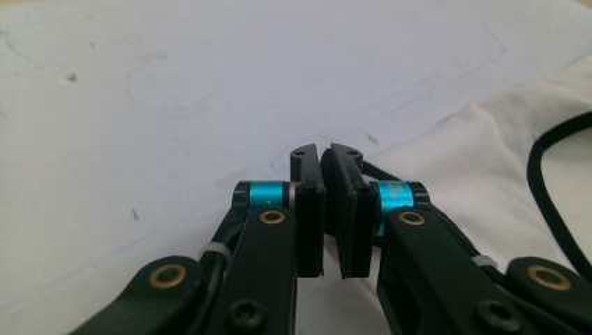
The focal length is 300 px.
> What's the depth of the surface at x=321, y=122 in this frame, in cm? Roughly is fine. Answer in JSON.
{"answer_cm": 18}
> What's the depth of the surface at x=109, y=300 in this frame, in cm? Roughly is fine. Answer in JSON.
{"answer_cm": 11}
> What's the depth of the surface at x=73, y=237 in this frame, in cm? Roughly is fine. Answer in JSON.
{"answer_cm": 12}
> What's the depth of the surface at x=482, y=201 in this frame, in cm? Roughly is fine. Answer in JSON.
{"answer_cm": 16}
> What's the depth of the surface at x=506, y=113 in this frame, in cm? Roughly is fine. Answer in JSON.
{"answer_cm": 21}
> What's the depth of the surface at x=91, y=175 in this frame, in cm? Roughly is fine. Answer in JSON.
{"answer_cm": 14}
